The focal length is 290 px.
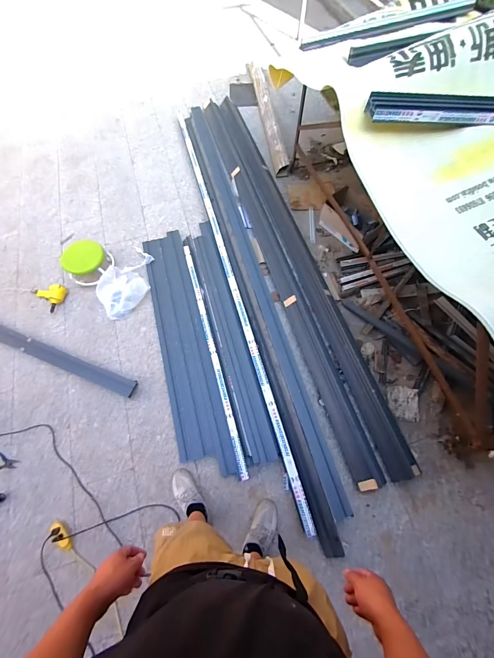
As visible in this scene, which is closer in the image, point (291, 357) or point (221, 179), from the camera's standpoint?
point (291, 357)

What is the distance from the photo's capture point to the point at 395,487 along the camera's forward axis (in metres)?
1.403

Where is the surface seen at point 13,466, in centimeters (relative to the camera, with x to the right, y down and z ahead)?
(-119.3, 70.7, 149.2)

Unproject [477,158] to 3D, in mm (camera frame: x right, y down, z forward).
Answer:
(990, -737, 1256)

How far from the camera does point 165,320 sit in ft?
5.666

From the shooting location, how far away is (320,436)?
4.652ft

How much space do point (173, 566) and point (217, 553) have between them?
109 mm

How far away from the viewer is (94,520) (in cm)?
137.6

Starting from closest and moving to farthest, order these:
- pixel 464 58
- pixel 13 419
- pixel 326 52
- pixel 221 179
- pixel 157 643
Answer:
pixel 157 643 < pixel 464 58 < pixel 13 419 < pixel 326 52 < pixel 221 179

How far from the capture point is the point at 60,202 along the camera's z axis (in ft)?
7.288

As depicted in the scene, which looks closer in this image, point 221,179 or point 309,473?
point 309,473

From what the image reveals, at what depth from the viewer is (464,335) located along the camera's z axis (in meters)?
1.721

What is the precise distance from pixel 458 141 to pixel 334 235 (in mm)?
832

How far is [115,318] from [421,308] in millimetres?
1850

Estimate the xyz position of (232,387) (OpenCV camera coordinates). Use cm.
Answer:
(-7.5, 30.7, 152.6)

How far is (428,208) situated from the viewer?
3.901 ft

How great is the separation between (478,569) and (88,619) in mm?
1658

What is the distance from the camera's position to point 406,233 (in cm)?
116.3

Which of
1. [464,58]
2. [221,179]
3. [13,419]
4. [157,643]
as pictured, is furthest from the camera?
[221,179]

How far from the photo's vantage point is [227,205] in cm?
211.9

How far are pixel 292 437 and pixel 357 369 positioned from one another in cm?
50.7

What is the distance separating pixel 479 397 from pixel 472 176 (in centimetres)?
92.9

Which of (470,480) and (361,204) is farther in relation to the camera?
(361,204)
